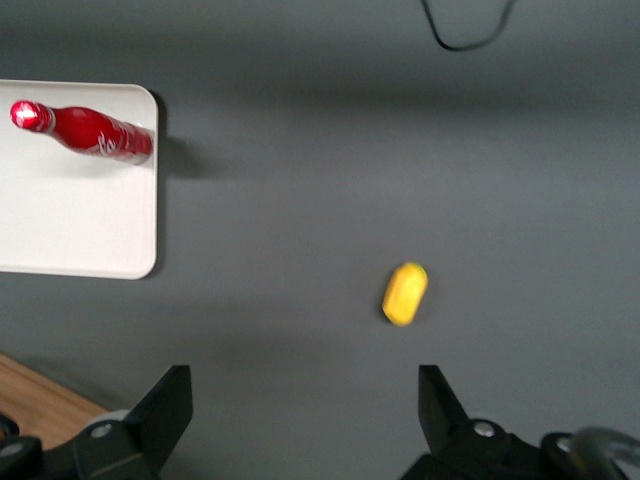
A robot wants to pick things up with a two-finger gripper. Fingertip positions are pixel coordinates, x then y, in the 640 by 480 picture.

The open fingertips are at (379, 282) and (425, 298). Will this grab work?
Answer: Yes

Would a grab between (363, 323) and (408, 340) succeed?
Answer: No

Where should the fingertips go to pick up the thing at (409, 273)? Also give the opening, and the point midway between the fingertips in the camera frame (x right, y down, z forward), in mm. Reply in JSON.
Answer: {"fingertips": [[380, 283], [423, 299]], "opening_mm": 62, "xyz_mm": [105, 69, 522]}

